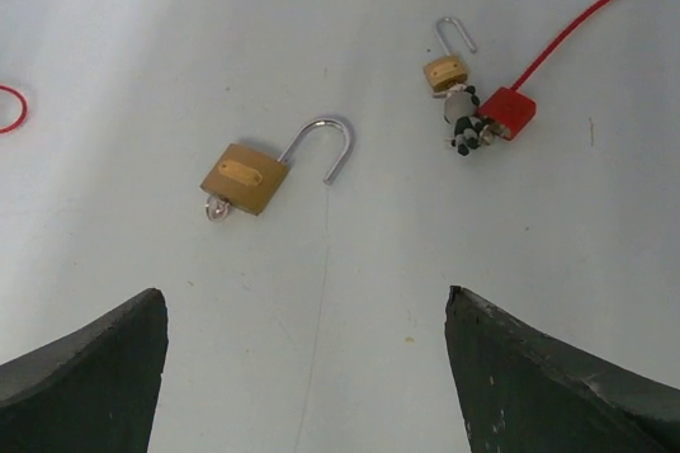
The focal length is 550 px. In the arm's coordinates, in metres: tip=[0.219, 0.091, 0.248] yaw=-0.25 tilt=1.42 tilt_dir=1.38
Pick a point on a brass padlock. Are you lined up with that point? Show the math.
Brass padlock: pixel (241, 183)
Going straight down, the gripper lands at: (437, 439)
Offset right in the image ≈ -0.139 m
Offset up in the image ≈ 0.214 m
Image right, in the arm's axes = (cos(yaw), sin(yaw)) = (cos(-0.25), sin(-0.25)) = (0.969, -0.247)
Image up, in the arm's axes = (-sin(yaw), cos(yaw)) = (0.247, 0.969)
Move = offset right · image right + offset up · image up = -0.139 · (0.969, -0.247) + 0.214 · (0.247, 0.969) = (-0.082, 0.242) m
Goal = tip + move = (0.219, 0.091) + (-0.082, 0.242) = (0.137, 0.333) m
Length of the move = √((-0.082)² + 0.242²) = 0.256 m
Lined up (within 0.02 m)? 0.256 ≥ 0.02, so no
